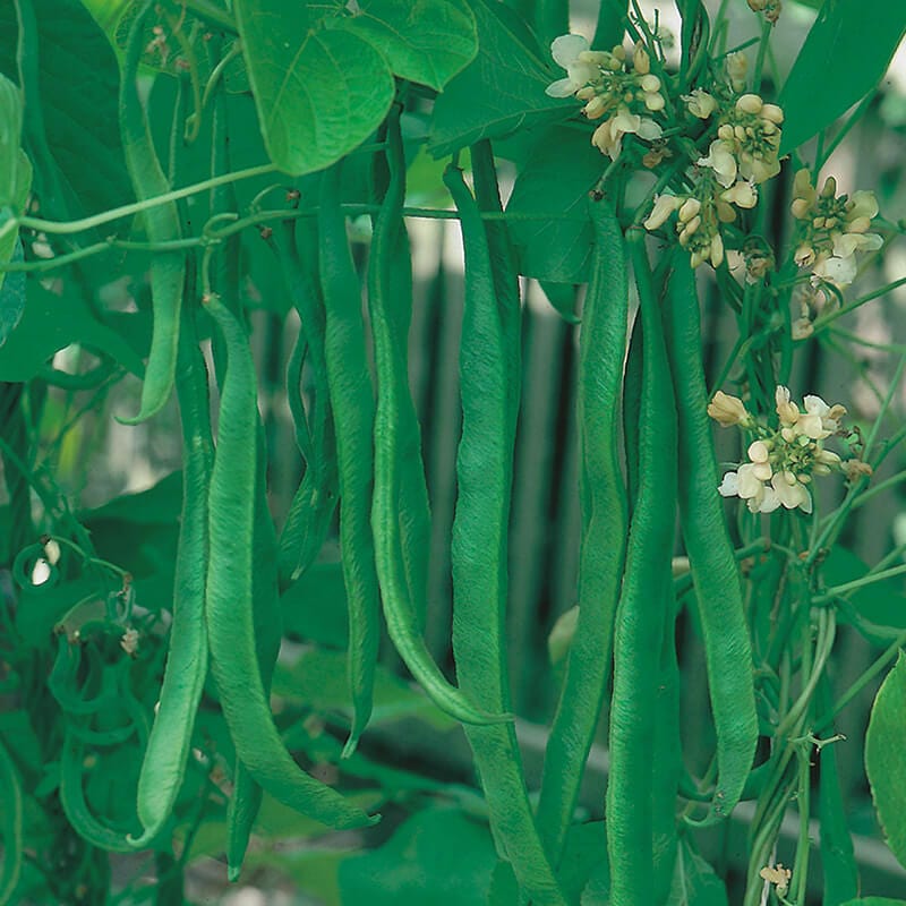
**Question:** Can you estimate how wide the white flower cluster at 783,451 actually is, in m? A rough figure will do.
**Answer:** roughly 0.05 m

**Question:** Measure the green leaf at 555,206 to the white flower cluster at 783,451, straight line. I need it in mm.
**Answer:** Roughly 132 mm in a straight line.

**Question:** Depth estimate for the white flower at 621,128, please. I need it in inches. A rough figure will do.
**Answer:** Looks like 28 in.

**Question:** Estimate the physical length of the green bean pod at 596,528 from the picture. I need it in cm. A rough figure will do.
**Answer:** Approximately 25 cm.

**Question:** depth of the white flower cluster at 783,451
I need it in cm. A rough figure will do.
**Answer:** The depth is 75 cm.

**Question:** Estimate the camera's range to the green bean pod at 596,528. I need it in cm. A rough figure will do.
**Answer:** I'd estimate 76 cm.

